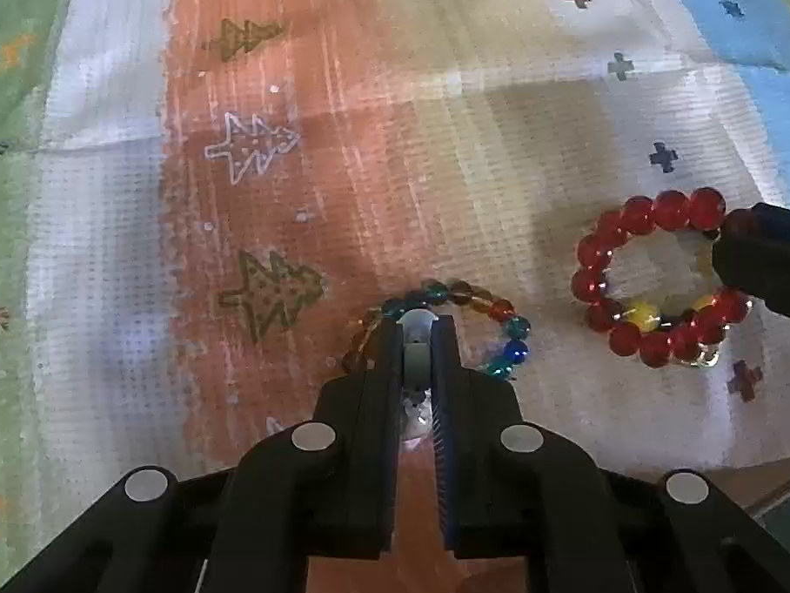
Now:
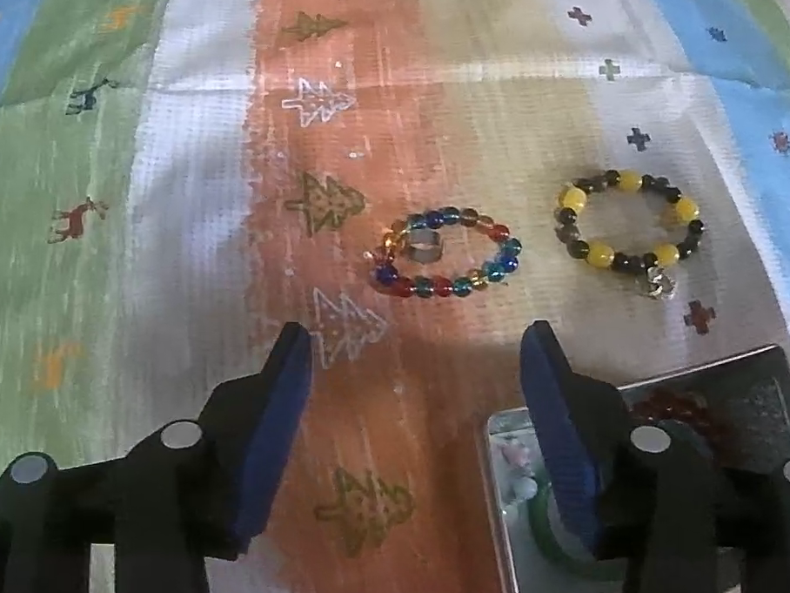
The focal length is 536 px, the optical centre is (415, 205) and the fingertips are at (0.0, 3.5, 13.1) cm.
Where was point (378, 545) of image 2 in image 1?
out of view
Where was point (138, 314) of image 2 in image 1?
[61, 459]
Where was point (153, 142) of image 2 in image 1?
[49, 226]
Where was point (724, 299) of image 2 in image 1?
[772, 355]
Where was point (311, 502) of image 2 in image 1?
out of view
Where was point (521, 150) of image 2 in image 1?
[522, 187]
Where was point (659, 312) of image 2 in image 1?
[700, 383]
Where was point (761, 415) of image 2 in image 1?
out of view
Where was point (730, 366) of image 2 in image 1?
out of view
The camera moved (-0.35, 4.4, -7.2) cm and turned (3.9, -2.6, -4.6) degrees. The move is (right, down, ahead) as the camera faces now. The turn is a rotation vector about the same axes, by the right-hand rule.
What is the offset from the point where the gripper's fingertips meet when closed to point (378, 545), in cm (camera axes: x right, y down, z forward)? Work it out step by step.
Match in image 1: out of view, so can't triangulate
Depth by eye ≈ 18.4 cm
Right of the camera ≈ -1.5 cm
Down from the camera ≈ 13.7 cm
Offset = (right, down, depth) − fingertips = (-1.5, 13.7, 18.4) − (0.0, 3.5, 13.1) = (-1.5, 10.2, 5.3) cm
Between the fingers? no
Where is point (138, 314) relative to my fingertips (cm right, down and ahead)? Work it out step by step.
Match in image 1: (61, 459)
Lens distortion: too large to triangulate
Depth by eye ≈ 22.3 cm
Right of the camera ≈ -12.9 cm
Down from the camera ≈ 5.1 cm
Offset = (right, down, depth) − fingertips = (-12.9, 5.1, 22.3) − (0.0, 3.5, 13.1) = (-12.9, 1.6, 9.2) cm
Between the fingers? no
